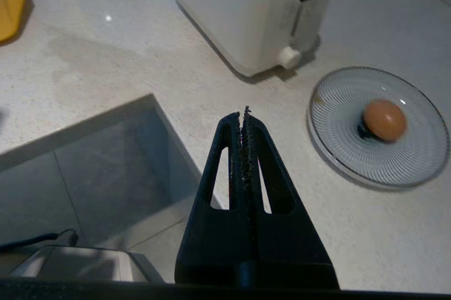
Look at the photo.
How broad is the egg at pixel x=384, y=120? approximately 5.6 cm
